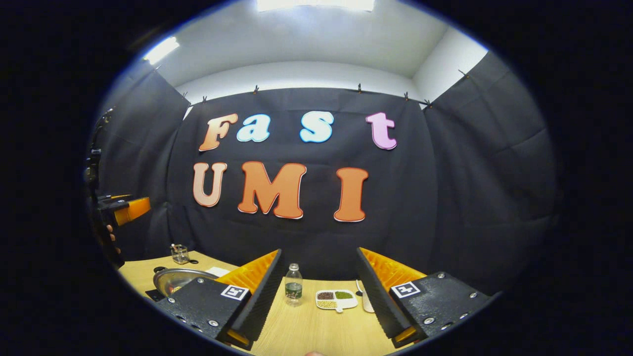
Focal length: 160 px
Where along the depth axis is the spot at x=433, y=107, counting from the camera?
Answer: approx. 795 millimeters
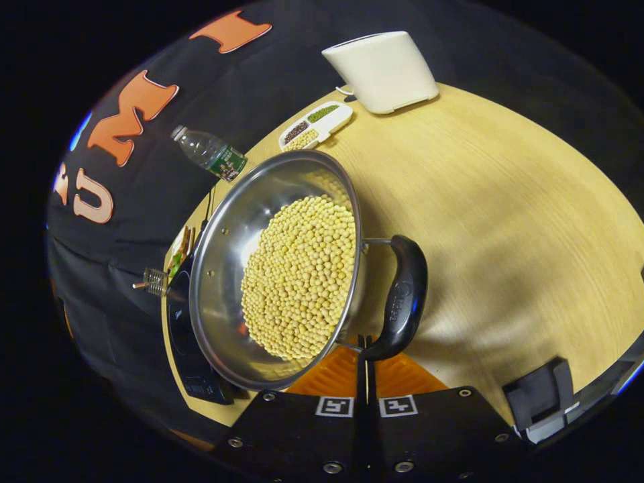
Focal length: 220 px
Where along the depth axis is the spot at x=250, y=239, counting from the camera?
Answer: approx. 289 millimeters
